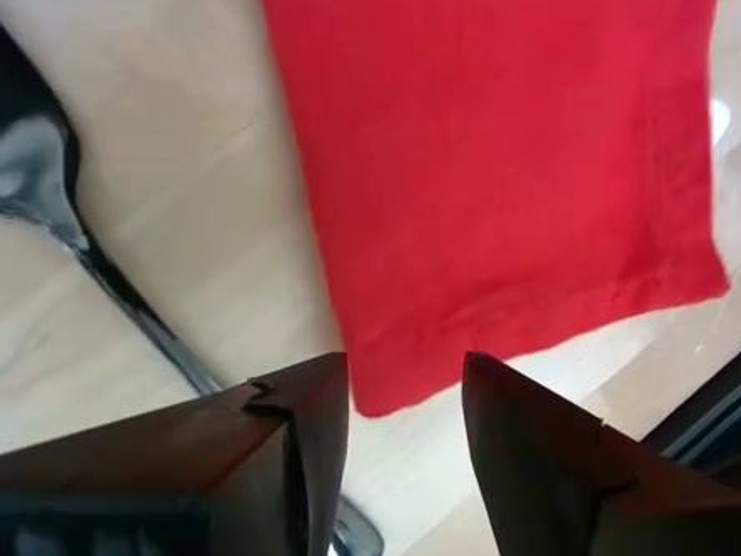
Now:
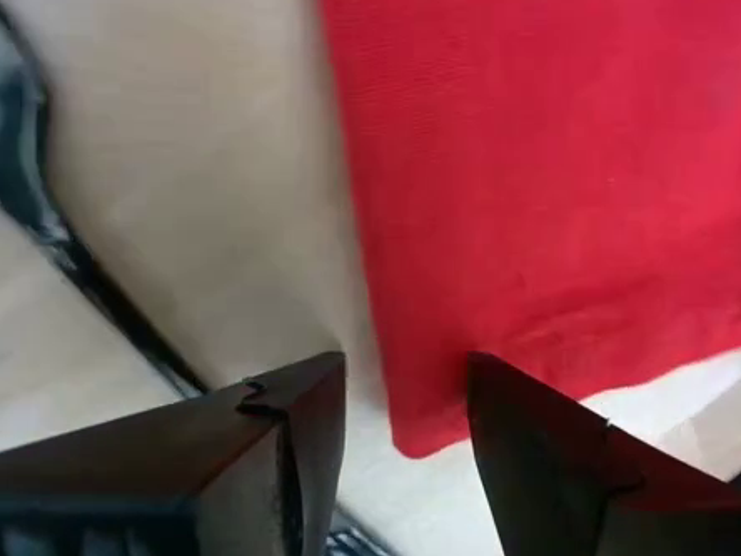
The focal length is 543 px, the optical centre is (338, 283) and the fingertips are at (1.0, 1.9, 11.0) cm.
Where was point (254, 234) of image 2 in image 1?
[234, 241]
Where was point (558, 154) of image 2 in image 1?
[466, 174]
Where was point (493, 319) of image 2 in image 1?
[425, 303]
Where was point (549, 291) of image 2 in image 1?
[469, 280]
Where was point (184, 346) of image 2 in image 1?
[183, 331]
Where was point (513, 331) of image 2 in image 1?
[442, 313]
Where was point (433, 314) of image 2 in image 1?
[378, 302]
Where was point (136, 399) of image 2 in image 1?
[143, 376]
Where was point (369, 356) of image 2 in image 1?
[330, 332]
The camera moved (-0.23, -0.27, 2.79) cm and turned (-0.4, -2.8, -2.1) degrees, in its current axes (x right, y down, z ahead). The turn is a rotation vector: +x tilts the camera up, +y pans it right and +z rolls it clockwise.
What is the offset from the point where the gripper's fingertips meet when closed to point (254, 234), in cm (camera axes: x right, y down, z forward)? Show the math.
Same point in image 1: (234, 241)
Lens distortion: small
With the camera's turn undone = (234, 241) rotated by (0.4, 2.8, 2.1) degrees = (263, 234)
Shift in x = 263 - 254 = 9 px, too small to triangulate
Estimated depth ≈ 9.7 cm
Right of the camera = (x - centre x) * depth / focal length = (254 - 338) * 9.7 / 543 = -1.5 cm
Down from the camera = (y - centre y) * depth / focal length = (234 - 283) * 9.7 / 543 = -0.9 cm
Offset = (right, down, depth) - fingertips = (-1.5, -0.9, 9.7) - (1.0, 1.9, 11.0) = (-2.5, -2.8, -1.3) cm
Between the fingers? no
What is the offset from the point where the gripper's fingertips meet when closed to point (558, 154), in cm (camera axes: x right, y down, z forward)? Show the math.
Same point in image 1: (466, 174)
Lens distortion: small
With the camera's turn undone = (466, 174) rotated by (0.4, 2.8, 2.1) degrees = (499, 174)
Shift in x = 499 - 558 = -59 px
Pixels from centre = 499 - 338 = 161 px
Depth = (focal length * move right - pixels from centre * move ahead) / shift = (543 * (-0.23) - 161 * 2.79) / (-59) = (-124.89 - 449.19) / (-59) = -574.08 / (-59) = 9.7 cm
Right of the camera = (x - centre x) * depth / focal length = (558 - 338) * 9.7 / 543 = 3.9 cm
Down from the camera = (y - centre y) * depth / focal length = (154 - 283) * 9.7 / 543 = -2.3 cm
Offset = (right, down, depth) - fingertips = (3.9, -2.3, 9.7) - (1.0, 1.9, 11.0) = (2.9, -4.2, -1.3) cm
Between the fingers? no
